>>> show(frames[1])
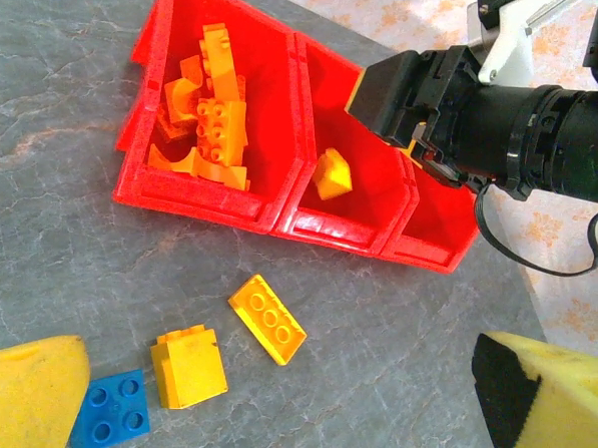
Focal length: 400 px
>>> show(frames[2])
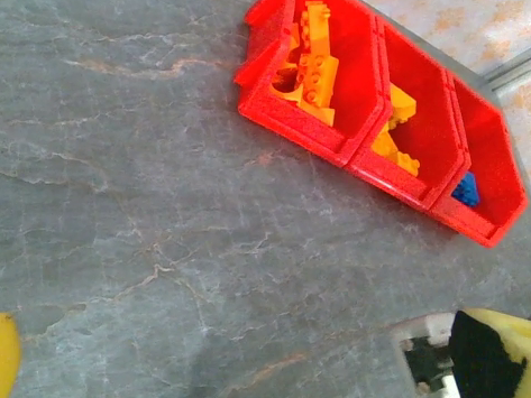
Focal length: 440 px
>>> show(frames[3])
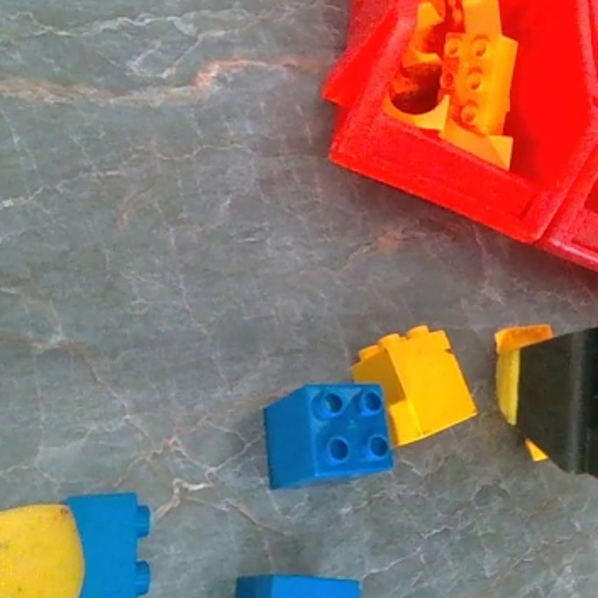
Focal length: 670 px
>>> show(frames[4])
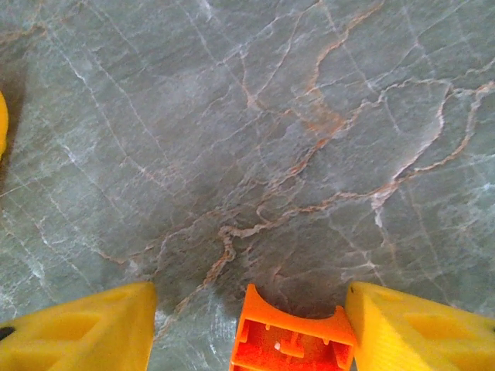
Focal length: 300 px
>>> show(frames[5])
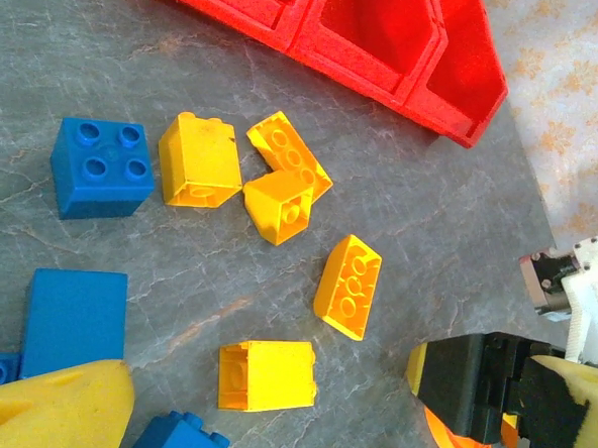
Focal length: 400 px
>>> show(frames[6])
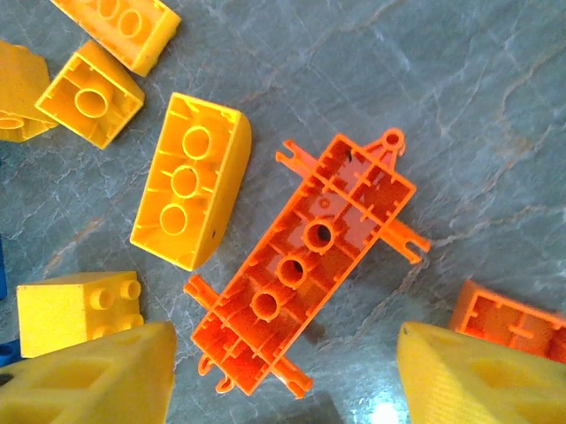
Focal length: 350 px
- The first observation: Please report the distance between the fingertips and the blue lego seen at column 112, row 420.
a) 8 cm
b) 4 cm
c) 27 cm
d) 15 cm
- d)
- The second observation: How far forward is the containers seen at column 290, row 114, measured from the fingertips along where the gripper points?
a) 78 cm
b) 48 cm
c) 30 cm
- c)
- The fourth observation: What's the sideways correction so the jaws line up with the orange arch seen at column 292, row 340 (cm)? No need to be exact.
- 1 cm right
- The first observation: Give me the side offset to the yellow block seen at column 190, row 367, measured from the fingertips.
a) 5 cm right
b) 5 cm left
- b)
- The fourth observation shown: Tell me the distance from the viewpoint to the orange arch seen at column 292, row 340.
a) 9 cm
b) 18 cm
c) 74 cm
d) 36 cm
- a)
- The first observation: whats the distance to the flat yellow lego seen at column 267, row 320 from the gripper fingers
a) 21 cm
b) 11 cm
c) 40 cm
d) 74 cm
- a)
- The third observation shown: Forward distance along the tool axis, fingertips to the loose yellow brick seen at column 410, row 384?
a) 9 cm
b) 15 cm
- b)
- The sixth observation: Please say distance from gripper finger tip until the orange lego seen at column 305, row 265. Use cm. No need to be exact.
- 3 cm
